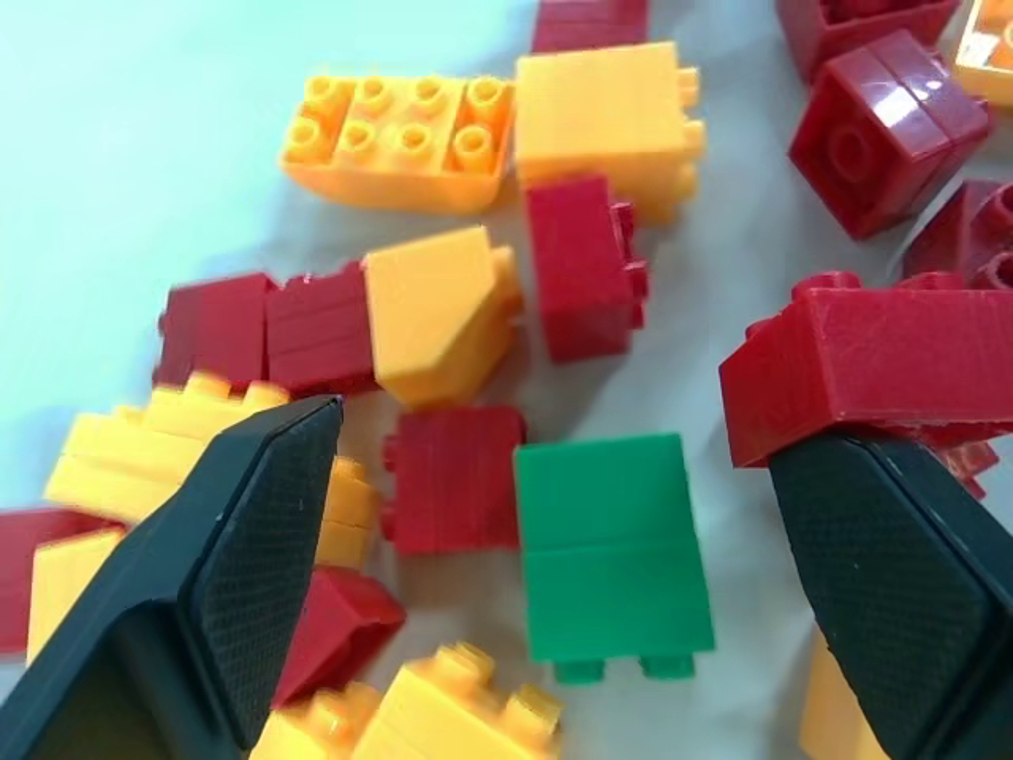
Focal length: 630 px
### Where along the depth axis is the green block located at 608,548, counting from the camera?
Roughly 104 mm

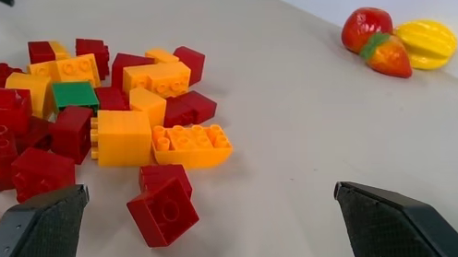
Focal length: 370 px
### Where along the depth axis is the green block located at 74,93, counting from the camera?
Roughly 282 mm

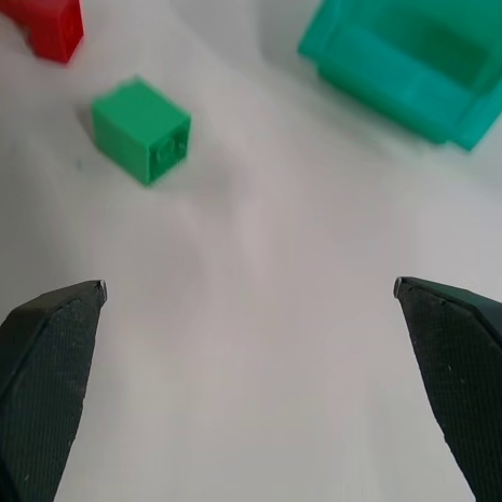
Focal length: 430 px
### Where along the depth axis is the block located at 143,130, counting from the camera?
Roughly 201 mm

